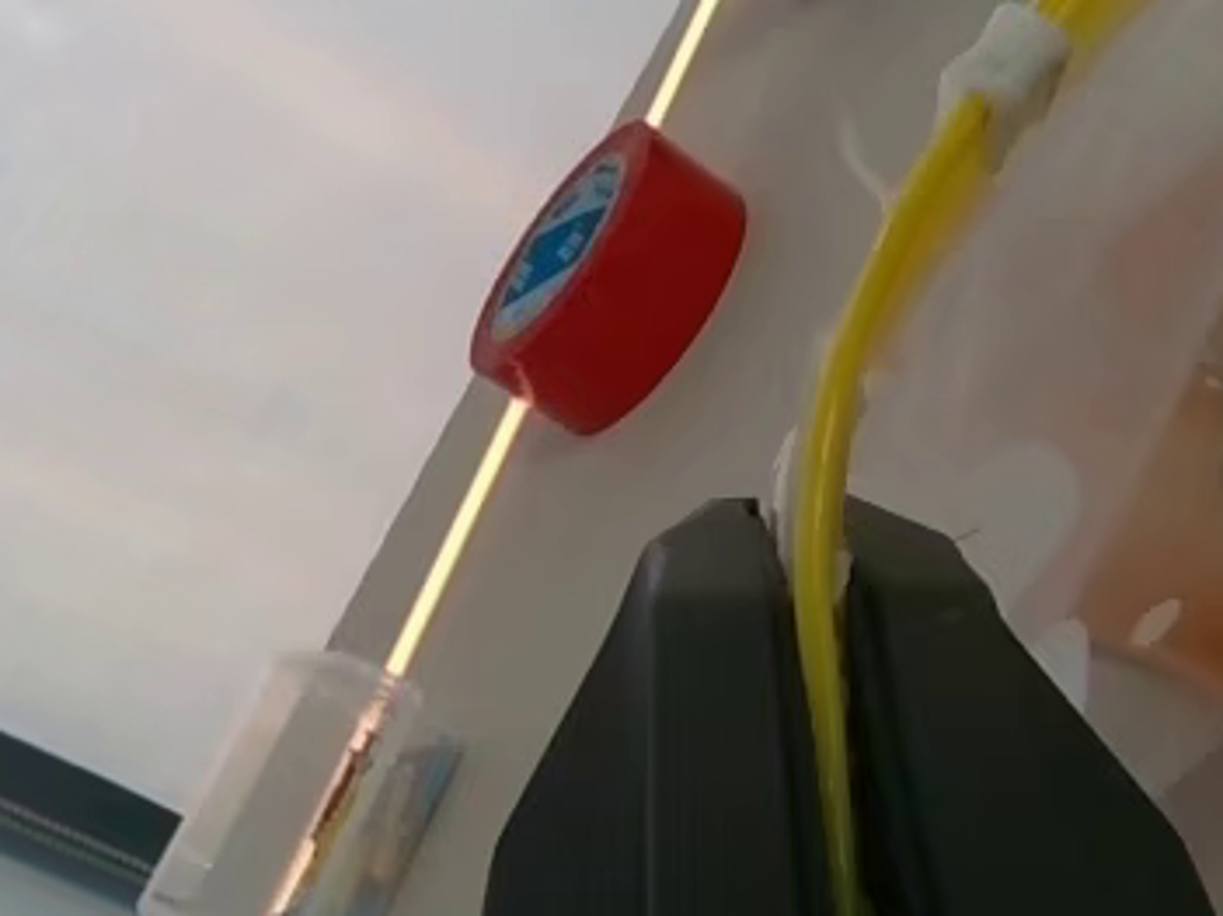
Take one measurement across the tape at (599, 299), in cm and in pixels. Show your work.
Physical size ~ 9.9 cm
Edge pixels: (527, 401), (695, 166)
Apparent size = sqrt((695 - 527)**2 + (401 - 166)**2) = 289 px
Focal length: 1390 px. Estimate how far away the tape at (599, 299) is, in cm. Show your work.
Distance from the camera = focal length * physical size / apparent size = 1390 * 9.9 / 289 = 47.6 cm
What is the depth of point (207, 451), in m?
0.789
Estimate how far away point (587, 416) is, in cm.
48.1
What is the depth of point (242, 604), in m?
0.800
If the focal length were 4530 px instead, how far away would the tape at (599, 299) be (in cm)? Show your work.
Distance from the camera = focal length * physical size / apparent size = 4530 * 9.9 / 289 = 155.2 cm
